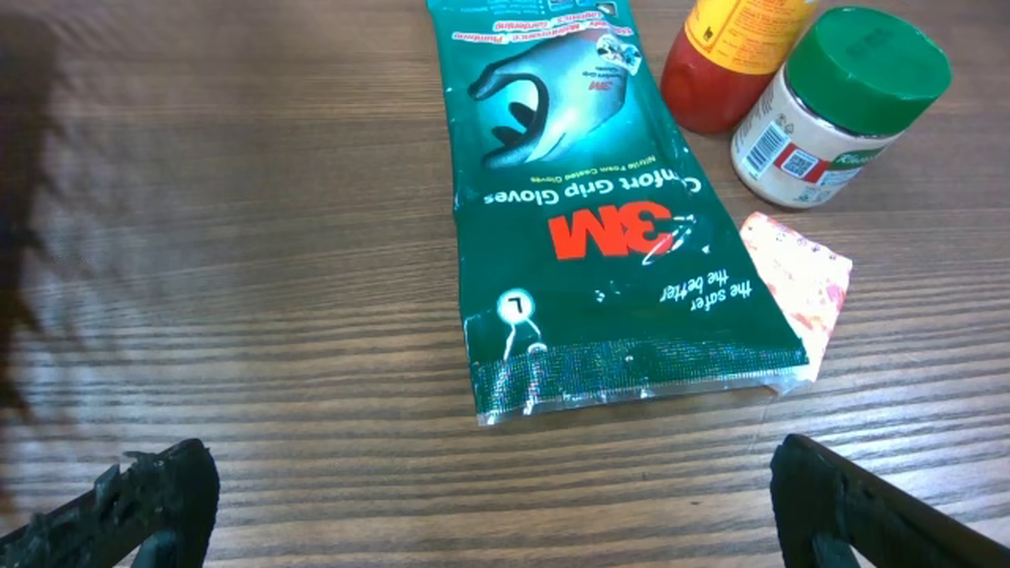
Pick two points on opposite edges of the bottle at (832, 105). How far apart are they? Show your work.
Real size: about 6.5 cm
Edge pixels: (787, 61), (880, 153)
Size in pixels = sqrt((880 - 787)^2 + (153 - 61)^2) = 131 px
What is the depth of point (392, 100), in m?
0.303
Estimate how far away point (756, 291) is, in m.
0.227
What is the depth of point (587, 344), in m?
0.213
